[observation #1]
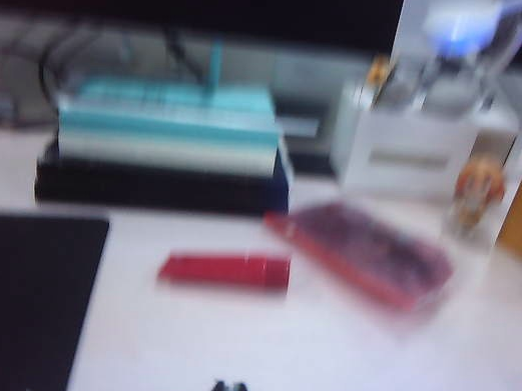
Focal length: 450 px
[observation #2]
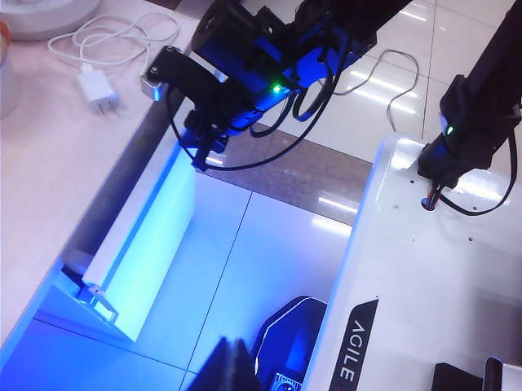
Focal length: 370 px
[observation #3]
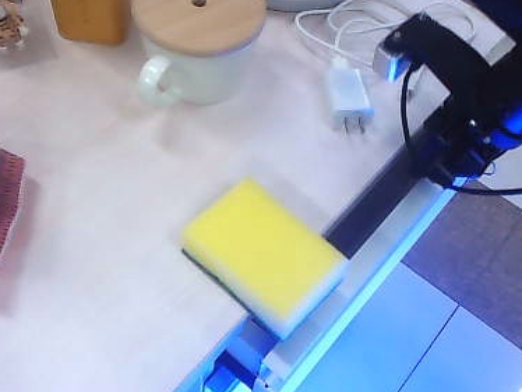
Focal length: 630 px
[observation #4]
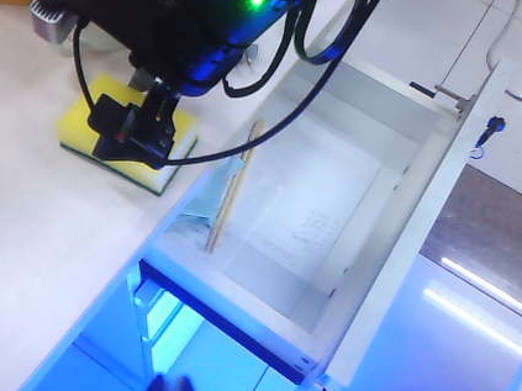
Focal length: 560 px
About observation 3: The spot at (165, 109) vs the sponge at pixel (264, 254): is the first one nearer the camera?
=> Nope.
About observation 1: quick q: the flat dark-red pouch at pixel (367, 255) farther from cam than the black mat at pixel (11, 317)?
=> Yep.
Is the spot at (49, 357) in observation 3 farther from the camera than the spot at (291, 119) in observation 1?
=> Nope.
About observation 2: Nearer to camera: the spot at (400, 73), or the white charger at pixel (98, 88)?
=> The white charger at pixel (98, 88).
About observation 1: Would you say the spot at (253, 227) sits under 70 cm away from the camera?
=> Yep.
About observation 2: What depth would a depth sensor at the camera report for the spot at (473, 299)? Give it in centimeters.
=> 45.8 cm.
